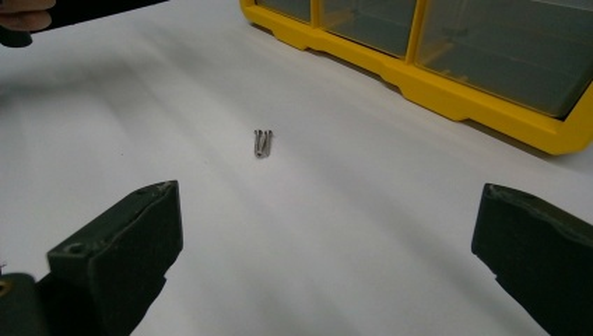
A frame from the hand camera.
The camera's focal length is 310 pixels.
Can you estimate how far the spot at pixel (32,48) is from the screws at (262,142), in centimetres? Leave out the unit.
40.6
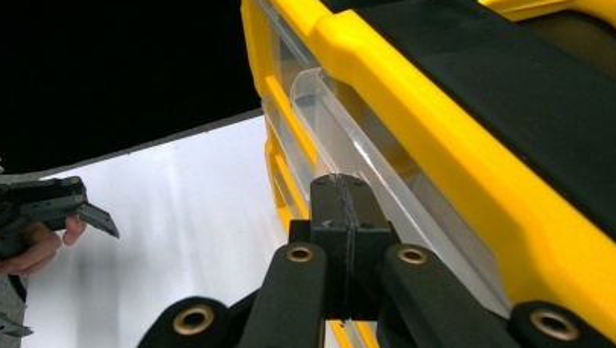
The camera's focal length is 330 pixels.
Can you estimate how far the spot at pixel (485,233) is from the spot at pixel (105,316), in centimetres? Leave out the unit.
41.5
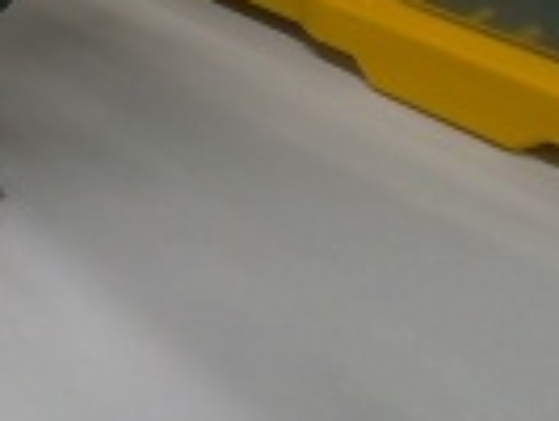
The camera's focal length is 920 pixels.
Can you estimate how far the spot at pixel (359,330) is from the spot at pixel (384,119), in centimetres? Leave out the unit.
8.7
